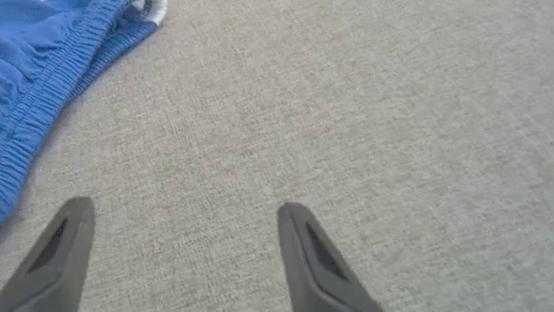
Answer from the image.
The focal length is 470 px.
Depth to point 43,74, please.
The depth is 19.4 cm.
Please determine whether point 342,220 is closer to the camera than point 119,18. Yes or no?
Yes.
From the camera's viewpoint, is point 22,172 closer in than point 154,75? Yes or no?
Yes.
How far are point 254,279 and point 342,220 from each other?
Somewhere around 3.3 cm.
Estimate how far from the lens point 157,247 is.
Close to 14.9 cm.
